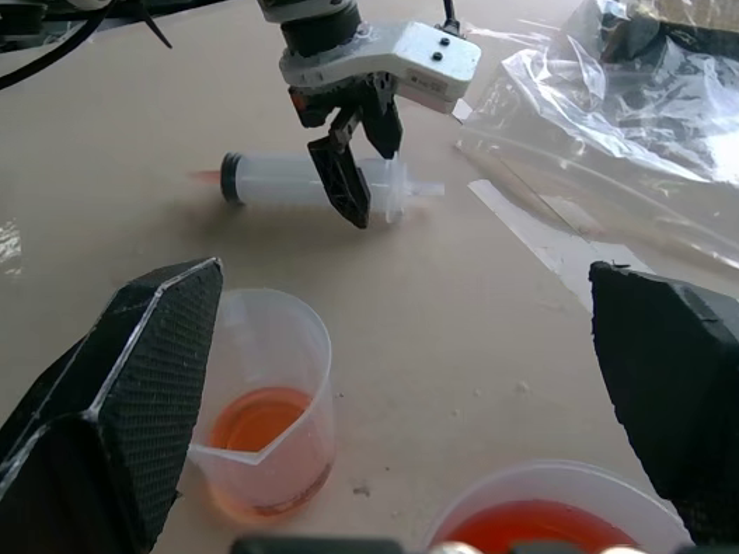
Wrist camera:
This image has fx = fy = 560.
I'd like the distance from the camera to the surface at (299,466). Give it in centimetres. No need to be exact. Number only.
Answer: 25
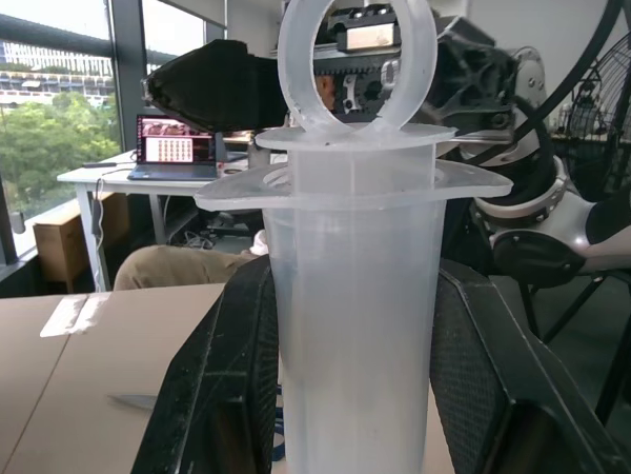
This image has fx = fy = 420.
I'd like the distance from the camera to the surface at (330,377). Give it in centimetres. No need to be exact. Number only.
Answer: 9
